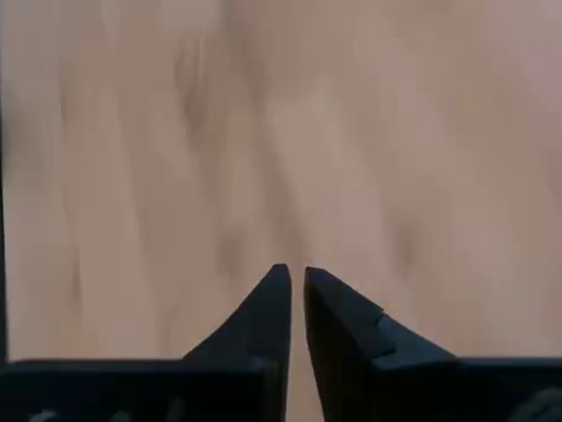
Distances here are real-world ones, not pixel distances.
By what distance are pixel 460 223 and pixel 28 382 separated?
0.21m

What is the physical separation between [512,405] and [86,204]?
272 mm

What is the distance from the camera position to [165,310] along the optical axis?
22.6cm

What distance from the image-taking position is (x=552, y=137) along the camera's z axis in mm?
211

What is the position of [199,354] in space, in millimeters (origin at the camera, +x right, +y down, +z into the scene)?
(-13, 23, 59)

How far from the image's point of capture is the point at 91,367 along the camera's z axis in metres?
0.04

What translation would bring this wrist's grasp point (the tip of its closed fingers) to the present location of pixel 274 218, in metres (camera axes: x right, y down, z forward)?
(-0.010, -0.015, 0.120)

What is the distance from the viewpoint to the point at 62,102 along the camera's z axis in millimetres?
286

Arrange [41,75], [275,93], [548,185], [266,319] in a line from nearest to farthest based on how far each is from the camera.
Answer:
[266,319] → [548,185] → [275,93] → [41,75]

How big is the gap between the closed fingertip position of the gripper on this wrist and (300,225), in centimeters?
11.6

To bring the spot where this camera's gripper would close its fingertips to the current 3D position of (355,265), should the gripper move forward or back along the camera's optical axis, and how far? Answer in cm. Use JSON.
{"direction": "forward", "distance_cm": 10.3}

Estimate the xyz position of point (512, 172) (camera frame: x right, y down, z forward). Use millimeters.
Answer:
(125, -21, 210)

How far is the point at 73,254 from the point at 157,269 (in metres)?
0.07

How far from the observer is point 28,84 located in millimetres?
297

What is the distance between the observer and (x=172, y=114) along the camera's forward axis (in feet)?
0.87

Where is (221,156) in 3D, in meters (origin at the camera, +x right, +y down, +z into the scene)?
(-0.039, -0.036, 0.248)

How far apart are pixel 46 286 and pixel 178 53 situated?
187 mm

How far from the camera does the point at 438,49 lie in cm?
23.9

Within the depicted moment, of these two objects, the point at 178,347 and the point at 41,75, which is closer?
the point at 178,347

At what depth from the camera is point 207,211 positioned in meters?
0.24

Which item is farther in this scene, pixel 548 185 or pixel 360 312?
pixel 548 185

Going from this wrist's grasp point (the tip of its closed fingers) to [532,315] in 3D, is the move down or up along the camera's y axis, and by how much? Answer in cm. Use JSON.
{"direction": "down", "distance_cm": 3.2}

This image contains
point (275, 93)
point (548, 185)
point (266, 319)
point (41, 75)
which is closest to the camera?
point (266, 319)

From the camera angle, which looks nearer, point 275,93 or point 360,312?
point 360,312

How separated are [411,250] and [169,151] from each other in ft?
0.55

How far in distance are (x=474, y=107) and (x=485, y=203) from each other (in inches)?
2.29

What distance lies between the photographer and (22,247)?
0.26m
